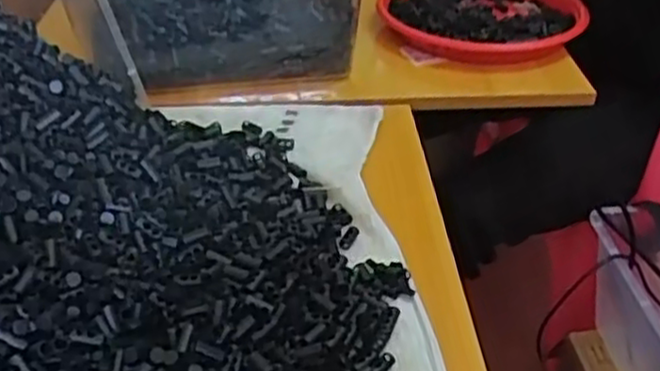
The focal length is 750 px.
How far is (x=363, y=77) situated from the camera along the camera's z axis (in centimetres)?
77.3

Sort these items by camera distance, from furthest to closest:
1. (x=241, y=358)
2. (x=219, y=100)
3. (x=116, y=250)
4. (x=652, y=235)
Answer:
(x=652, y=235) > (x=219, y=100) > (x=116, y=250) > (x=241, y=358)

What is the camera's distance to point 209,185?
1.828 feet

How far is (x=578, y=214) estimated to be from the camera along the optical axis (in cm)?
86.2

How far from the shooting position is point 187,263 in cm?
50.0

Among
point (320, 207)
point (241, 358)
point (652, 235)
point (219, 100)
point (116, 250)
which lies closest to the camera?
point (241, 358)

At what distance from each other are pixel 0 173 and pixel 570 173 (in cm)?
62.0

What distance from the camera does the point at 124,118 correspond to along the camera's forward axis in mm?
562

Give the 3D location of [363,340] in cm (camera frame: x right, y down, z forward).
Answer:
(2.1, 9.5, 45.9)

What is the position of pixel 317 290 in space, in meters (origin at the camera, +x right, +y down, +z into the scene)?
(-0.008, 0.068, 0.487)

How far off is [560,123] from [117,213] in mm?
602

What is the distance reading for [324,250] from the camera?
52.5 centimetres

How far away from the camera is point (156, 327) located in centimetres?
46.7

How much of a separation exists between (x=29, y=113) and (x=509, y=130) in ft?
2.537

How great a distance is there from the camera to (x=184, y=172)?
1.820ft

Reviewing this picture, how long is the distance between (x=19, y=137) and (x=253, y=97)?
0.270 metres

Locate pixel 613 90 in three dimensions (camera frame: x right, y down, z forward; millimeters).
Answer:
(353, -118, 907)

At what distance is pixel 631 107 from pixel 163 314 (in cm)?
65.0

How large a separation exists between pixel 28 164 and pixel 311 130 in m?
0.254

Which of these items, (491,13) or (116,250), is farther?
(491,13)

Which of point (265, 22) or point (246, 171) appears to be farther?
point (265, 22)

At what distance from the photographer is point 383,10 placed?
88.3 cm

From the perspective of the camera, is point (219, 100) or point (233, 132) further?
point (219, 100)
